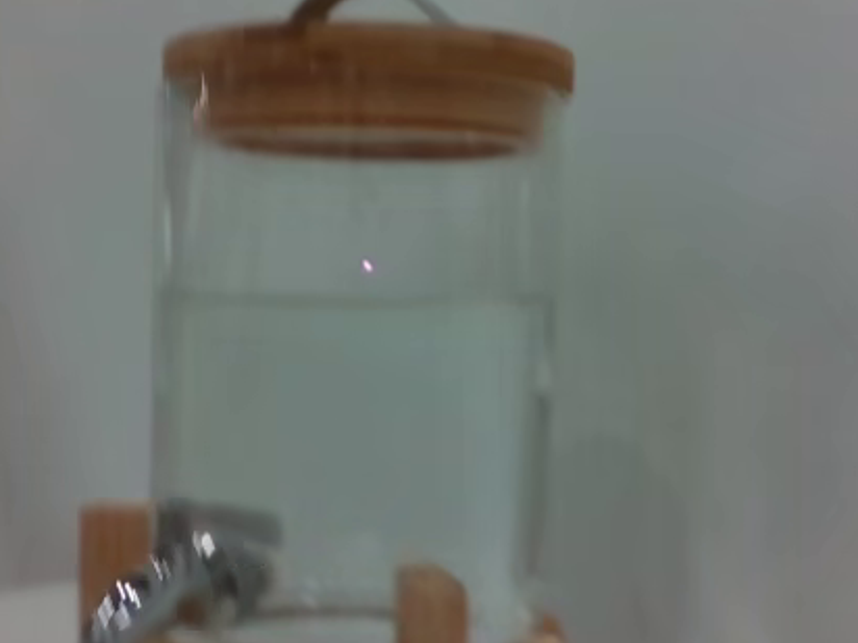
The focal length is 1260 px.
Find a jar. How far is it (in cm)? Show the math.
Position in the image: (352, 377)
Edge pixels: (157, 310), (552, 336)
Apparent span = √((552 - 157)² + (336 - 310)²) = 396 px
Actual span ≈ 14.4 cm
Distance = focal length × actual span / apparent span = 1260 × 14.4 / 396 = 45.8 cm
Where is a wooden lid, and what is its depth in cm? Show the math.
Position in the image: (440, 90)
Edge pixels: (165, 62), (571, 71)
Apparent span = √((571 - 165)² + (71 - 62)²) = 406 px
Actual span ≈ 14.4 cm
Distance = focal length × actual span / apparent span = 1260 × 14.4 / 406 = 44.7 cm
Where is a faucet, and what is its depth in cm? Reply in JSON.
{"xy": [209, 571], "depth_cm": 42.5}
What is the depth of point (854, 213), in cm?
50.4
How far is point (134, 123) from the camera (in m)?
0.867
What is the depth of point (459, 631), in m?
0.400
